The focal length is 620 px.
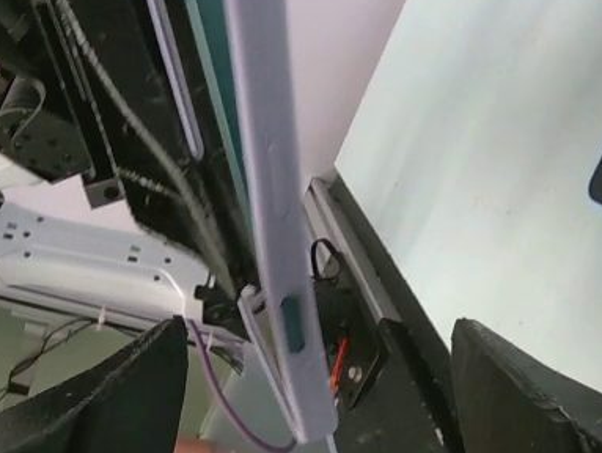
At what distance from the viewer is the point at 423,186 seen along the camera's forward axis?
557 mm

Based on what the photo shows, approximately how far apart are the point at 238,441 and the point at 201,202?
28.00 inches

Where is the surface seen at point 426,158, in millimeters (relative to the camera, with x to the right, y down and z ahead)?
(116, -63, 568)

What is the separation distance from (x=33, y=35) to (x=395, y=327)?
1.154 ft

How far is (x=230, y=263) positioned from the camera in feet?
0.63

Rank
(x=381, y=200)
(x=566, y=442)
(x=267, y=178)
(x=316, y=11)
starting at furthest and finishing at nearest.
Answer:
(x=316, y=11)
(x=381, y=200)
(x=267, y=178)
(x=566, y=442)

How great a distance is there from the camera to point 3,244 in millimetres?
521

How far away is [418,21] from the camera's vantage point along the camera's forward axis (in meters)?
0.70

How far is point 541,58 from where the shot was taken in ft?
1.44

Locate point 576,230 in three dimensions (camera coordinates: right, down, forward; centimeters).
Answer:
(15.9, 0.2, 34.9)

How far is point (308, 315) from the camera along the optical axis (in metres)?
0.15

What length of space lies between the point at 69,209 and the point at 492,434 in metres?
0.77

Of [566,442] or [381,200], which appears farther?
[381,200]

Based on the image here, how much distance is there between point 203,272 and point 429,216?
20.4 centimetres

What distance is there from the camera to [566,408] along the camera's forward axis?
8.6 cm

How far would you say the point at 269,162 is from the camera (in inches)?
5.13

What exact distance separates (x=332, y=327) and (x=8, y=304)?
515mm

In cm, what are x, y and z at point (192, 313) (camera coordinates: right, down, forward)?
(-9.5, 7.7, 54.4)

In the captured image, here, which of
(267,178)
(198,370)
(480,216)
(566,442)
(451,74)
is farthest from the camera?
(198,370)

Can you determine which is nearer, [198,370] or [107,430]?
[107,430]

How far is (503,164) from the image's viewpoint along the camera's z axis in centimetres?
44.3

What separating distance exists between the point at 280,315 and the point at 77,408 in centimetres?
6.7

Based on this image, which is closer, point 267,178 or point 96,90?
point 267,178
